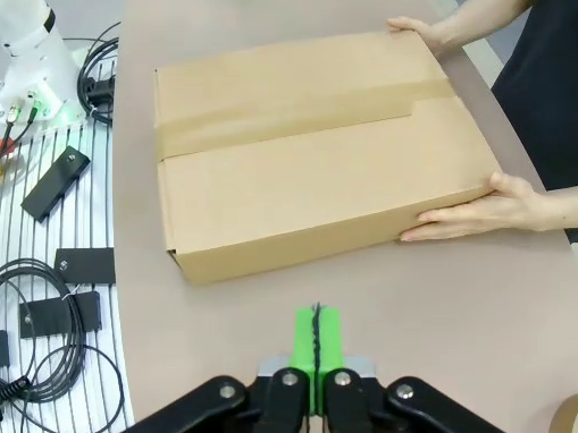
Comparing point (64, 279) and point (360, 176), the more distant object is point (64, 279).
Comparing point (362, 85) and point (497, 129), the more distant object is point (497, 129).
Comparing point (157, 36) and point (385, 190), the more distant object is point (157, 36).
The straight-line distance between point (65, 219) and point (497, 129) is 0.730 metres.
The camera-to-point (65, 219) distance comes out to 0.637 metres.
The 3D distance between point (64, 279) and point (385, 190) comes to 0.507 metres.
